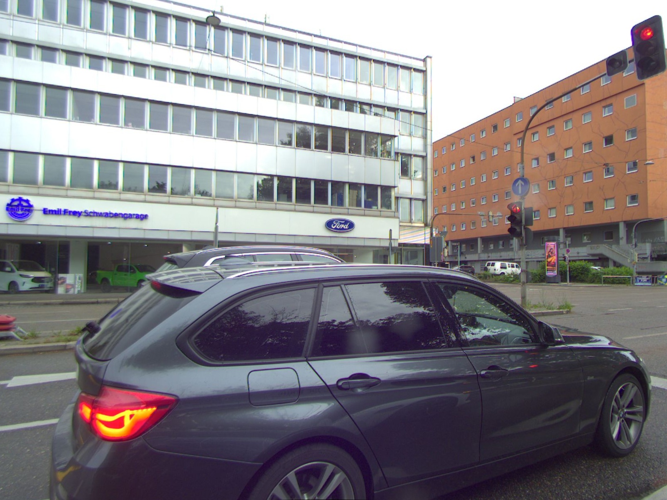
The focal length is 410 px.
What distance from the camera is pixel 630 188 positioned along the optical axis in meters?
50.9

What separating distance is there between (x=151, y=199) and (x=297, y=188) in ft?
36.7

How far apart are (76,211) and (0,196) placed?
3.39 metres

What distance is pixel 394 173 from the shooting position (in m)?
29.0

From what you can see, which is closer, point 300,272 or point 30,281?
point 300,272

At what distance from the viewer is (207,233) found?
78.9ft

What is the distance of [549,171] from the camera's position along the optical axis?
61516 mm

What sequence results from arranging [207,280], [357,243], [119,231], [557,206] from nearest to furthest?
1. [207,280]
2. [119,231]
3. [357,243]
4. [557,206]

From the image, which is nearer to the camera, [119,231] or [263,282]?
[263,282]

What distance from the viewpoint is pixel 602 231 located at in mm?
57523

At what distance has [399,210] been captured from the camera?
116ft

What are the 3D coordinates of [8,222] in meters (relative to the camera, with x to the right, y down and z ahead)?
(-16.28, -1.34, 20.40)

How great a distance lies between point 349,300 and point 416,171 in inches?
1325

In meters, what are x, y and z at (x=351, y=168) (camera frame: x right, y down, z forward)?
(1.22, -5.30, 27.80)

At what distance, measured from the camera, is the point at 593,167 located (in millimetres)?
55164

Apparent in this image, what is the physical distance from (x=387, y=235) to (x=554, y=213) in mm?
46019

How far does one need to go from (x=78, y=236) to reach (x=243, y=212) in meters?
9.31

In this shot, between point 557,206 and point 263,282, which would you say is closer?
point 263,282

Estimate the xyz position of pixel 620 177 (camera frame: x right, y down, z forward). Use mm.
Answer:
(36055, -8738, 52021)

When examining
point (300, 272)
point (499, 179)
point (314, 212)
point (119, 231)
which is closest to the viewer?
point (300, 272)

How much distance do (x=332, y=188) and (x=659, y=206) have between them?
45049 millimetres

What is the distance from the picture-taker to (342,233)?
1077 inches

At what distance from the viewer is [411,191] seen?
34177 mm
